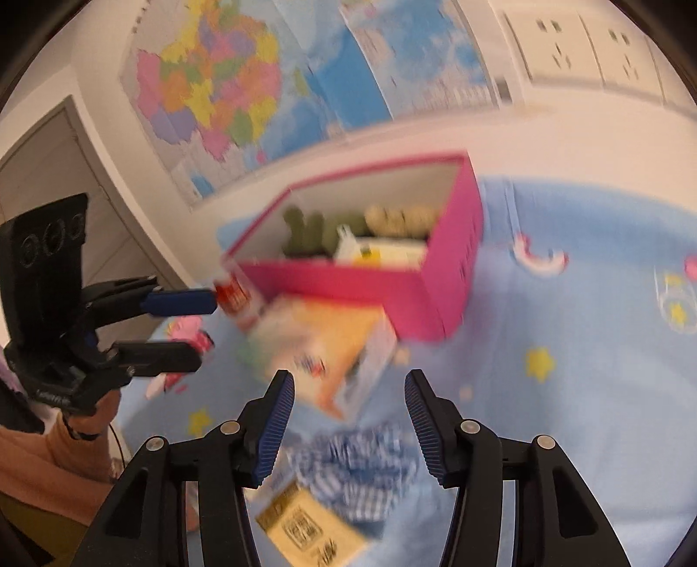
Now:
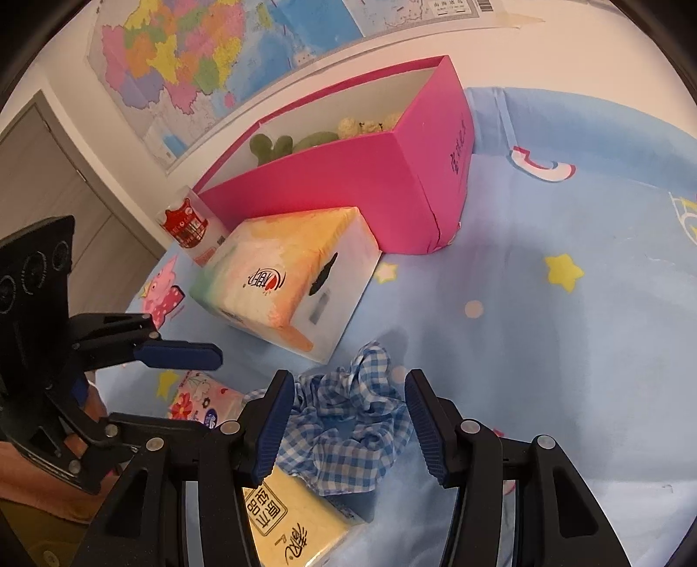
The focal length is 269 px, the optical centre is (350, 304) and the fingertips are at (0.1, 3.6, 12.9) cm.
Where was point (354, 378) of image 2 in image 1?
[375, 442]
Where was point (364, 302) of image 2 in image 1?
[383, 380]
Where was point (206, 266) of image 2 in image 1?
[251, 336]
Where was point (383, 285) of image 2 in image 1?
[398, 368]
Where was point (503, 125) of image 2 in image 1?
[509, 216]
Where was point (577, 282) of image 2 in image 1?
[548, 374]
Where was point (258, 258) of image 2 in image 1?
[301, 342]
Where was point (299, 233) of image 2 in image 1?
[335, 327]
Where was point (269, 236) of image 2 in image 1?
[309, 323]
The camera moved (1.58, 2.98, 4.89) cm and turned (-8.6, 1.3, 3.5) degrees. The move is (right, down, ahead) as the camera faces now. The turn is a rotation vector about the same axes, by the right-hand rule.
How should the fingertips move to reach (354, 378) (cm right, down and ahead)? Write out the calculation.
Same point in image 1: (375, 442)
Lens distortion: too large to triangulate
Depth by eye ~ 12.1 cm
Right of the camera = (x - centre x) * depth / focal length = (354 - 350) * 12.1 / 269 = 0.2 cm
Down from the camera = (y - centre y) * depth / focal length = (378 - 304) * 12.1 / 269 = 3.3 cm
Offset = (right, down, depth) - fingertips = (0.2, 3.3, 12.1) - (0.1, 3.6, 12.9) = (0.1, -0.3, -0.8) cm
Between the fingers? yes
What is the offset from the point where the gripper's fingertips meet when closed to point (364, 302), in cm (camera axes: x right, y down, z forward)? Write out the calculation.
Same point in image 1: (383, 380)
Lens distortion: too large to triangulate
Depth by eye ~ 17.3 cm
Right of the camera = (x - centre x) * depth / focal length = (364 - 350) * 17.3 / 269 = 0.9 cm
Down from the camera = (y - centre y) * depth / focal length = (302 - 304) * 17.3 / 269 = -0.1 cm
Offset = (right, down, depth) - fingertips = (0.9, -0.1, 17.3) - (0.1, 3.6, 12.9) = (0.8, -3.7, 4.4) cm
Between the fingers? no
